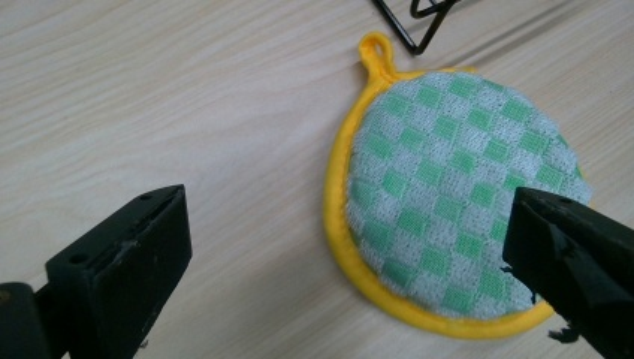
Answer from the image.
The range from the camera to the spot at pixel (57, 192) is 14.9 cm.
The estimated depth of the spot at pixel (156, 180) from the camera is 15.3 cm.
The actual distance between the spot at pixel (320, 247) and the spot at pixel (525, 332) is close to 10.1 cm.
